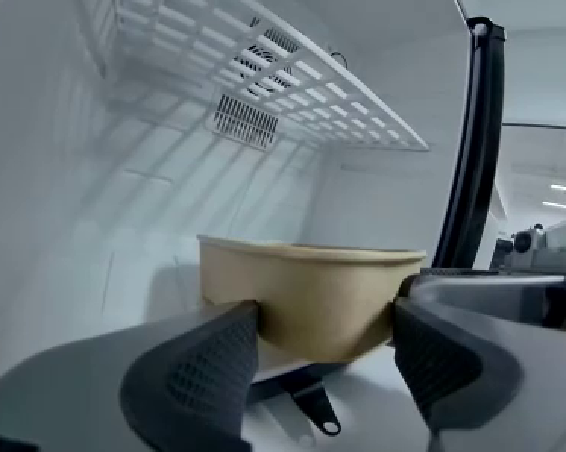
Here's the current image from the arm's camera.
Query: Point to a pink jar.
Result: Not in view.
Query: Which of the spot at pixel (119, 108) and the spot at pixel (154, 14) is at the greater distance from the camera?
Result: spot at pixel (119, 108)
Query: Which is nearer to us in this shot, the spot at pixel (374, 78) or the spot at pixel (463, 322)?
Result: spot at pixel (463, 322)
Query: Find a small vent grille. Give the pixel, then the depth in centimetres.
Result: (243, 120), 29.2 cm
